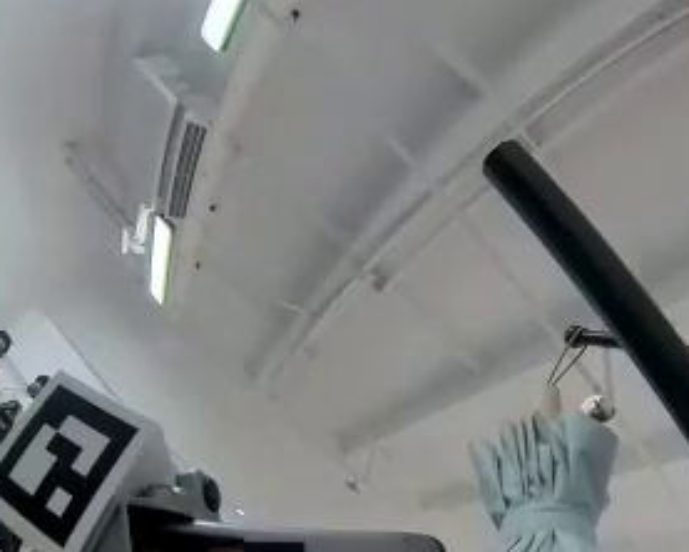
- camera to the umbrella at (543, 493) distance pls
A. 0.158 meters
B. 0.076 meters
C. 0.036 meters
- A
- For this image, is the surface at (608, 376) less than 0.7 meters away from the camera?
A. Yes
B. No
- B
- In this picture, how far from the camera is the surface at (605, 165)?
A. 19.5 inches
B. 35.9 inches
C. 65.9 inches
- C
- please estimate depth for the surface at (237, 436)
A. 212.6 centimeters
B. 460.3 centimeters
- B
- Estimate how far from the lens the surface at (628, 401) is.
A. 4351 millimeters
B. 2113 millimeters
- B
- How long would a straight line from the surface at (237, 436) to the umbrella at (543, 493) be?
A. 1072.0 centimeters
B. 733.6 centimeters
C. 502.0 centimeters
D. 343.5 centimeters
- C
